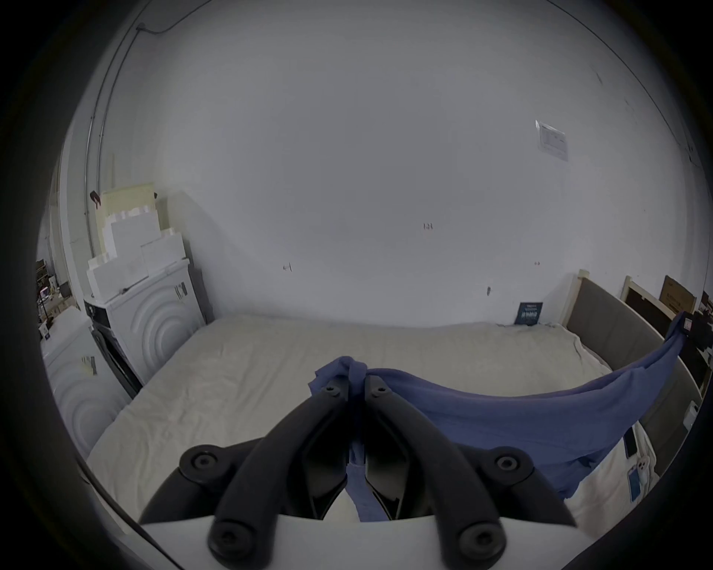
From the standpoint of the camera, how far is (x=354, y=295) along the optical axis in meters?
1.002

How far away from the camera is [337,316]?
41.75 inches

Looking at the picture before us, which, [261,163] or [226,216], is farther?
[226,216]

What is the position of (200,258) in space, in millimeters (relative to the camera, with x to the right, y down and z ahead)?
(-952, -164, 1047)

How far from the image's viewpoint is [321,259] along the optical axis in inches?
37.51

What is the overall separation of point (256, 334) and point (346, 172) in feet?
2.719

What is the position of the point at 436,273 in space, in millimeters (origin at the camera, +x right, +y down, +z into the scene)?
(361, -56, 907)

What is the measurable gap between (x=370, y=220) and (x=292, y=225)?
35.4 centimetres

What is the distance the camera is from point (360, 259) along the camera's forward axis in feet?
3.051

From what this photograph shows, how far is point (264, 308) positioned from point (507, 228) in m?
1.311

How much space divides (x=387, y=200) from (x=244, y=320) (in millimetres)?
923

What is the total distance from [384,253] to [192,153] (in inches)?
47.89

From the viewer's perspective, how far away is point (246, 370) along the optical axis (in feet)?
2.243

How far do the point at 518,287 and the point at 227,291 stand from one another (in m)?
1.609

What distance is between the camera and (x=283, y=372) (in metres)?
0.696

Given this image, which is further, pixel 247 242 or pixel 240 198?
pixel 247 242

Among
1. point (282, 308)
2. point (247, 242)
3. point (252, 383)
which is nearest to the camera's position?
point (252, 383)

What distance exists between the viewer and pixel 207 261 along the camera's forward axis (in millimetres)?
1048

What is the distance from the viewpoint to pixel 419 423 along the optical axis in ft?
0.213

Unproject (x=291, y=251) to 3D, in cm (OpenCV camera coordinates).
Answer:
(-31.2, -16.1, 95.8)

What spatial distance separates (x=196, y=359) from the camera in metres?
0.698

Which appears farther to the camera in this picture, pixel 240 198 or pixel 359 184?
pixel 240 198

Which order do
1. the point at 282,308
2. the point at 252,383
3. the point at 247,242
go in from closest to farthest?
the point at 252,383, the point at 247,242, the point at 282,308
